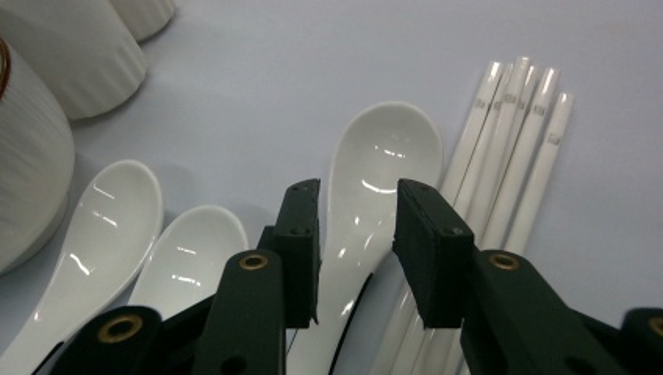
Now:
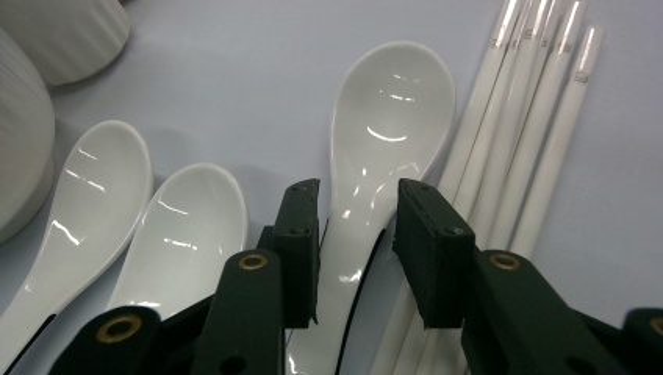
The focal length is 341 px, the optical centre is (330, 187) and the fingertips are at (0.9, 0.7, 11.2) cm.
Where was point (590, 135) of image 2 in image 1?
[561, 190]
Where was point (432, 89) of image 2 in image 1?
[421, 147]
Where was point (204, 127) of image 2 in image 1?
[211, 167]
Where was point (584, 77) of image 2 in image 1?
[556, 139]
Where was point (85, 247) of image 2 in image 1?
[95, 277]
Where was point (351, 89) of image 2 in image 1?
[348, 143]
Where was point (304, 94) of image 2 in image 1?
[305, 141]
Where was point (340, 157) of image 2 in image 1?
[336, 205]
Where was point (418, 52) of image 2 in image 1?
[409, 112]
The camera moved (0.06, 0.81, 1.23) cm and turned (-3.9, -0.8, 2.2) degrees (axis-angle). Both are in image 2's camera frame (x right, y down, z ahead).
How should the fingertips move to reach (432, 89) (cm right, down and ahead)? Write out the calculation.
Match in image 1: (421, 147)
Lens distortion: small
With the camera's turn undone = (421, 147) rotated by (3.9, 0.8, -2.2) degrees = (425, 119)
Disparity in y = 119 − 89 = 30 px
Pixels from centre = 119 − 187 = -68 px
Depth = (focal length × move down − pixels from centre × move ahead) / disparity = (341 × 0.81 − (-68) × 1.23) / 30 = (276.21 − (-83.64)) / 30 = 359.85 / 30 = 12.0 cm
Right of the camera = (x − centre x) × depth / focal length = (432 − 330) × 12.0 / 341 = 3.6 cm
Down from the camera = (y − centre y) × depth / focal length = (89 − 187) × 12.0 / 341 = -3.4 cm
Offset = (right, down, depth) − fingertips = (3.6, -3.4, 12.0) − (0.9, 0.7, 11.2) = (2.7, -4.1, 0.8) cm
Between the fingers? no
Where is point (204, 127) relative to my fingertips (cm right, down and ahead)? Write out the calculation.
Match in image 1: (211, 167)
Lens distortion: small
With the camera's turn undone = (211, 167) rotated by (3.9, 0.8, -2.2) degrees = (215, 148)
Disparity in y = 148 − 127 = 21 px
Pixels from centre = 148 − 187 = -39 px
Depth = (focal length × move down − pixels from centre × move ahead) / disparity = (341 × 0.81 − (-39) × 1.23) / 21 = (276.21 − (-47.97)) / 21 = 324.18 / 21 = 15.4 cm
Right of the camera = (x − centre x) × depth / focal length = (204 − 330) × 15.4 / 341 = -5.7 cm
Down from the camera = (y − centre y) × depth / focal length = (127 − 187) × 15.4 / 341 = -2.7 cm
Offset = (right, down, depth) − fingertips = (-5.7, -2.7, 15.4) − (0.9, 0.7, 11.2) = (-6.6, -3.4, 4.2) cm
Between the fingers? no
